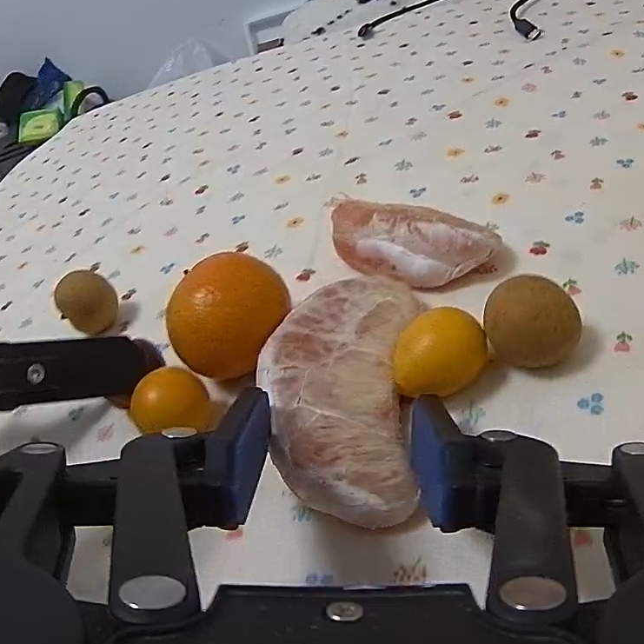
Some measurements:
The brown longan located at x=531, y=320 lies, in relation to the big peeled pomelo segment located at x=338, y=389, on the right side of it in the image.
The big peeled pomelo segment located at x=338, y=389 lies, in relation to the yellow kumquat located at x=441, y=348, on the left side of it in the image.
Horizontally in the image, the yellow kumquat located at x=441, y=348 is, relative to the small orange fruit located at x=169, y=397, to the right.
